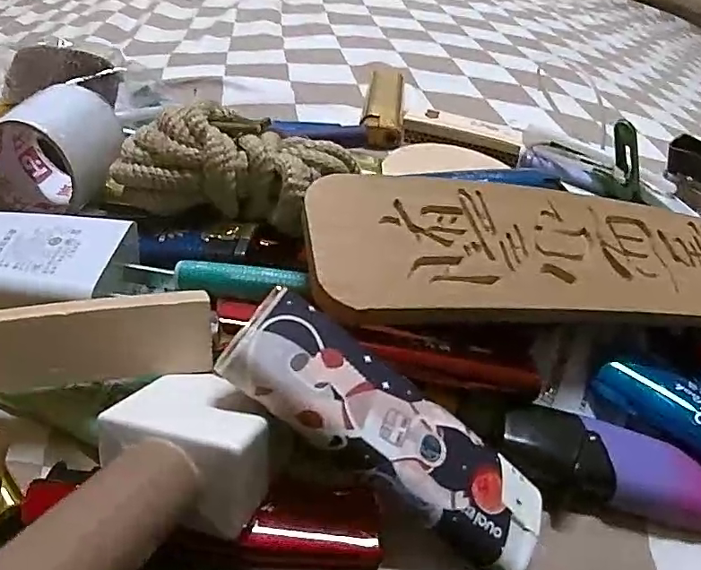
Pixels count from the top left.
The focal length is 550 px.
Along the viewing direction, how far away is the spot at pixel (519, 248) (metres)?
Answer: The spot at pixel (519, 248) sits about 0.142 metres away.
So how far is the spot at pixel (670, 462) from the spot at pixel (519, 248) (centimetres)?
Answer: I'd say 6.9 centimetres.
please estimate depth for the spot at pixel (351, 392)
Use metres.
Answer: The depth is 0.105 metres.
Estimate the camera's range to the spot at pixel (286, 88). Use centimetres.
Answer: Its depth is about 30.7 centimetres.
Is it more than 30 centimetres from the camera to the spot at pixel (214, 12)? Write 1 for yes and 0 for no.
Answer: 1
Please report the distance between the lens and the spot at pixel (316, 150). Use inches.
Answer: About 6.9 inches.
